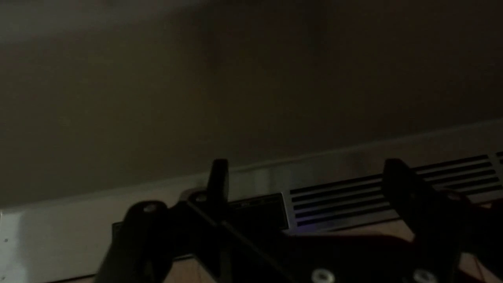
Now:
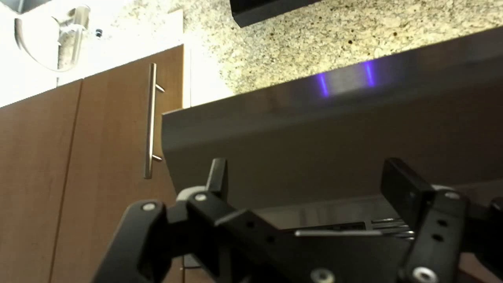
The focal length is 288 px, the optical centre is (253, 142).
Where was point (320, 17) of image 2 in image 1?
out of view
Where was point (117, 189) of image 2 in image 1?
out of view
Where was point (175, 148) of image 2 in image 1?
out of view
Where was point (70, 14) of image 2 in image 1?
out of view
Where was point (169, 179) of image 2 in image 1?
out of view
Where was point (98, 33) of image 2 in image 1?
out of view
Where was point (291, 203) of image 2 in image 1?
[180, 173]
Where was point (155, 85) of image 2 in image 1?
out of view
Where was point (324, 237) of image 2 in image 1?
on the gripper
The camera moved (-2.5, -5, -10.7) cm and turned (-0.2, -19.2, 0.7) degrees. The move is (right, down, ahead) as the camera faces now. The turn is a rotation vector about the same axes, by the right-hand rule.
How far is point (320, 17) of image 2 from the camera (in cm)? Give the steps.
Match in image 1: out of view, so can't triangulate
Estimated depth ≈ 79.2 cm
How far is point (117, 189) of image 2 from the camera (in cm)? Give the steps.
Match in image 1: out of view, so can't triangulate
Estimated depth ≈ 49.0 cm
